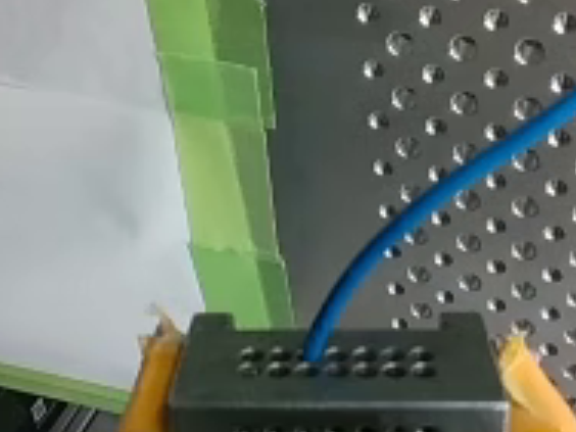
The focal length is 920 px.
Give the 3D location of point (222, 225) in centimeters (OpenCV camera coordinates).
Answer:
(-2.7, 0.4, 38.1)

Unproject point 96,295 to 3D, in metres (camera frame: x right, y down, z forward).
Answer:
(-0.092, 0.039, 0.448)

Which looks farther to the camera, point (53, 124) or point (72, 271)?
point (72, 271)

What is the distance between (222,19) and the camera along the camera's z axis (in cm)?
31.3

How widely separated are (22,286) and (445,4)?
281 millimetres

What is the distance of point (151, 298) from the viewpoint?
43.3cm

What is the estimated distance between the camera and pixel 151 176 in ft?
1.240

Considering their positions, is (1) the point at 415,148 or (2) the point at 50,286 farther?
(2) the point at 50,286

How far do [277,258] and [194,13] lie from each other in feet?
0.369

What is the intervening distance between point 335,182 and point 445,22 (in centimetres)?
8.1

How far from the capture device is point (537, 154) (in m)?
0.302

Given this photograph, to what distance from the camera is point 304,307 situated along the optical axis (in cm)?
39.7

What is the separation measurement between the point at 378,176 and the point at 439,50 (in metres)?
0.059

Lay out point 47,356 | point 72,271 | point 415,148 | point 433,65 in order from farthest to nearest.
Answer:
point 47,356 → point 72,271 → point 415,148 → point 433,65

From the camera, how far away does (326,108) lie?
12.63 inches

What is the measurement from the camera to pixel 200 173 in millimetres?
366

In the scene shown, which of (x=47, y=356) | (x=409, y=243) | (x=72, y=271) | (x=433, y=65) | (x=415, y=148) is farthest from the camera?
(x=47, y=356)

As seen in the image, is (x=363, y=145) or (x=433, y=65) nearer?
(x=433, y=65)

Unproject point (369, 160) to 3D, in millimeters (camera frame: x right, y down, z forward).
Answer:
(29, -20, 328)

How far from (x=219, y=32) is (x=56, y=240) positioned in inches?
6.39

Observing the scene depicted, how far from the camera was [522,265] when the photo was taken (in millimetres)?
333

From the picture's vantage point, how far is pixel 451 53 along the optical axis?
0.945 feet

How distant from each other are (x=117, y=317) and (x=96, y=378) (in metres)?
0.063
